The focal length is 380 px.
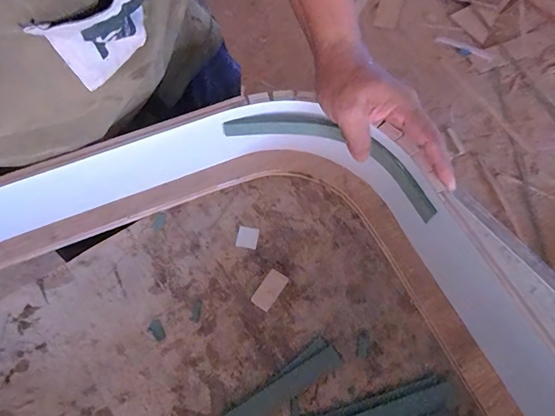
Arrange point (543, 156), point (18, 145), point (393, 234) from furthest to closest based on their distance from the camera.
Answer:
1. point (543, 156)
2. point (393, 234)
3. point (18, 145)

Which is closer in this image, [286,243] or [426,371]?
[426,371]

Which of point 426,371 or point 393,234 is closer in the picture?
point 426,371

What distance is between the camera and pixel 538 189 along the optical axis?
1.389 m

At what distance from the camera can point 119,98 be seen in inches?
13.39

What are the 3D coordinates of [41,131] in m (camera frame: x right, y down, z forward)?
(-0.197, -0.064, 0.301)

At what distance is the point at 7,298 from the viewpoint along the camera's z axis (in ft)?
1.258

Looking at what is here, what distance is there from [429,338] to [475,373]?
0.045 m

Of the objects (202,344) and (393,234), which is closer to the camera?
(202,344)

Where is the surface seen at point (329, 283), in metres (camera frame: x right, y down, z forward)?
(0.054, 0.080, 0.409)

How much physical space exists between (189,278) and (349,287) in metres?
0.170

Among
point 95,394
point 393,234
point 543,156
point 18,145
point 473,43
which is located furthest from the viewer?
point 473,43

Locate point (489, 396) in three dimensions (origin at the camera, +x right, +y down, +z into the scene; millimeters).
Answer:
(187, 167, 354)

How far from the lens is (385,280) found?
0.410m

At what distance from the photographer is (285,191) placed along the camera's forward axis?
457mm

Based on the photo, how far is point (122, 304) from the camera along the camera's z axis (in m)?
0.386

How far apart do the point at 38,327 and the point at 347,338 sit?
1.039 ft

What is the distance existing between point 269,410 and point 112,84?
32.8 centimetres

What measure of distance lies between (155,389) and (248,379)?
89 millimetres

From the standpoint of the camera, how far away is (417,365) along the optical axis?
0.370m

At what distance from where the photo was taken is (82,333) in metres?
0.371

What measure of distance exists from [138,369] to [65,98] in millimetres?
257

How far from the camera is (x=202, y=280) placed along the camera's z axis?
0.403 meters
